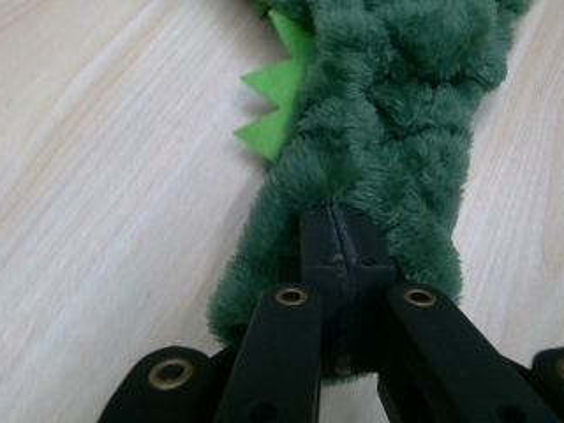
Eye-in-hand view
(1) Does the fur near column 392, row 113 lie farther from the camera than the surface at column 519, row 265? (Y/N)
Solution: N
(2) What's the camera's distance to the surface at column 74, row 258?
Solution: 110mm
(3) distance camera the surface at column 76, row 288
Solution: 108mm
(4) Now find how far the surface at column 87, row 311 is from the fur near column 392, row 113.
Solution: 97mm
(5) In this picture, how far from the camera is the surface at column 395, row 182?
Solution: 94mm
